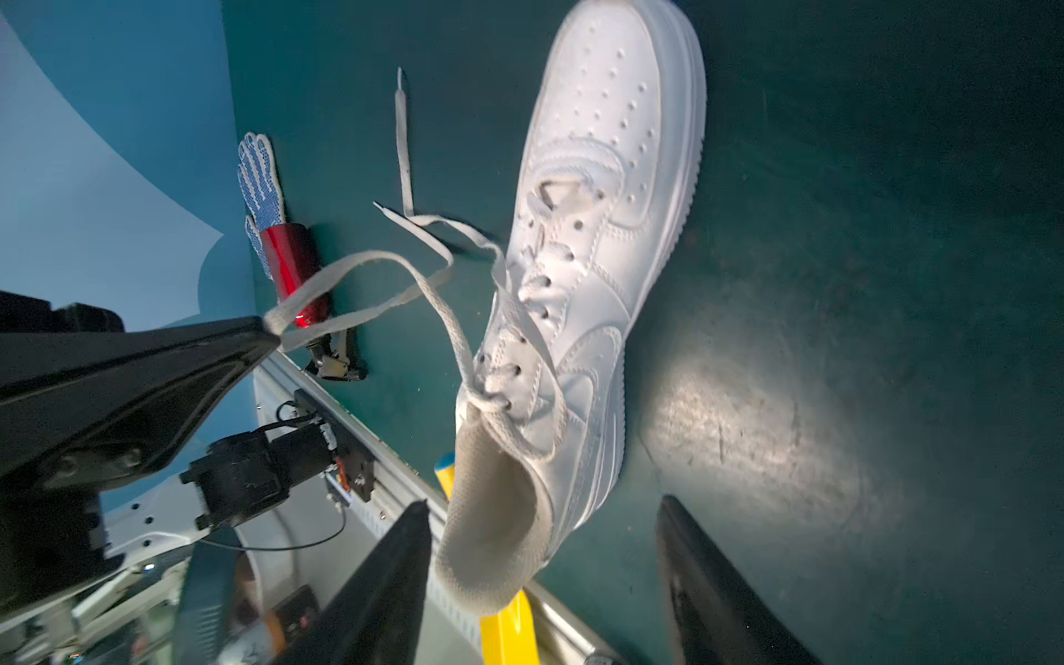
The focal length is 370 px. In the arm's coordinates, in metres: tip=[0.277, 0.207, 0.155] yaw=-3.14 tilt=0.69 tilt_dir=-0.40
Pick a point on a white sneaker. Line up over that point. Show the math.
White sneaker: at (618, 118)
Where the gripper would land: (689, 353)
Offset right in the image ≈ -0.021 m
Offset up in the image ≈ 0.105 m
Image right, in the arm's axes = (cos(yaw), sin(yaw)) = (cos(-3.14), sin(-3.14)) = (-1.000, -0.002)
Image up, in the arm's axes = (-sin(yaw), cos(yaw)) = (0.002, -1.000)
Move = offset right * image right + offset up * image up = -0.021 * (-1.000, -0.002) + 0.105 * (0.002, -1.000) = (0.021, -0.105) m
New position = tip + move = (0.277, 0.207) + (0.021, -0.105) = (0.298, 0.102) m
Distance to move = sqrt(0.021^2 + (-0.105)^2) = 0.107 m
Lined up before moving (within 0.02 m)? 0.107 >= 0.02, so no
